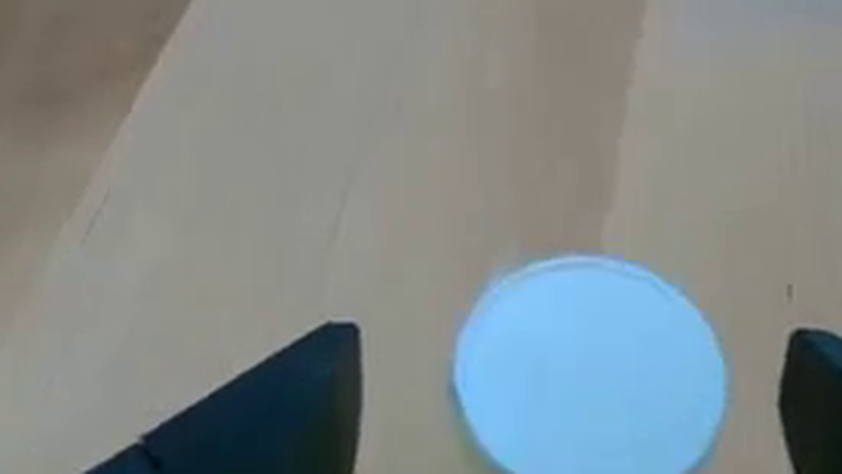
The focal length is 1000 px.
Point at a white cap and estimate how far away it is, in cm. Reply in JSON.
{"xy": [589, 371], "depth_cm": 9.3}
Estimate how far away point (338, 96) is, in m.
0.19
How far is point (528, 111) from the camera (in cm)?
19.4
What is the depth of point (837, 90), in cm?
20.0
